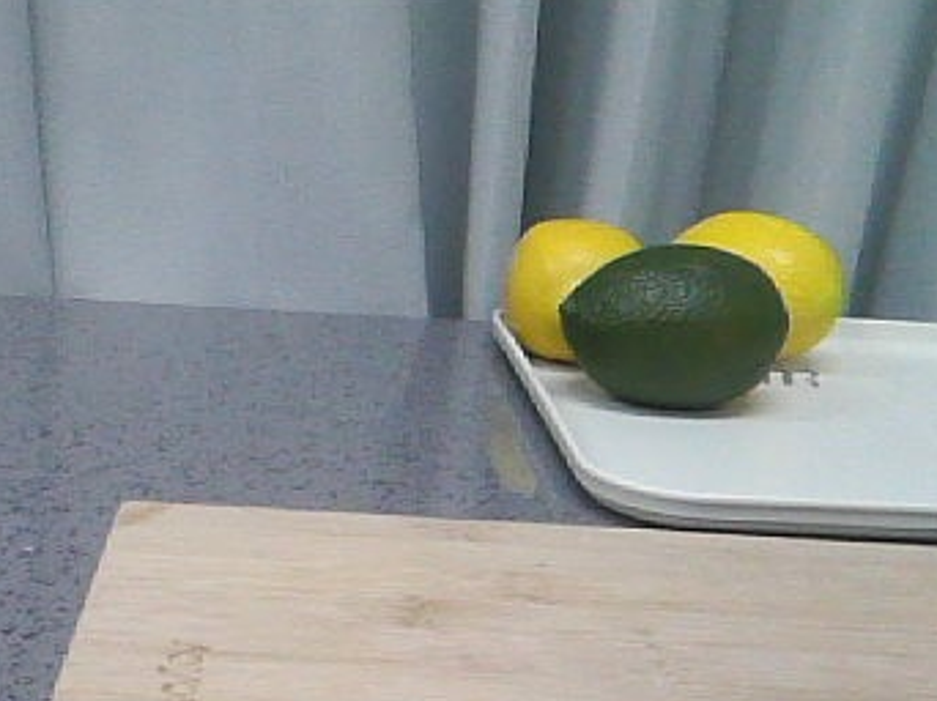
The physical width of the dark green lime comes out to 7.7cm.
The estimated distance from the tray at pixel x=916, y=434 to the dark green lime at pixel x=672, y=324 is 11.0cm.
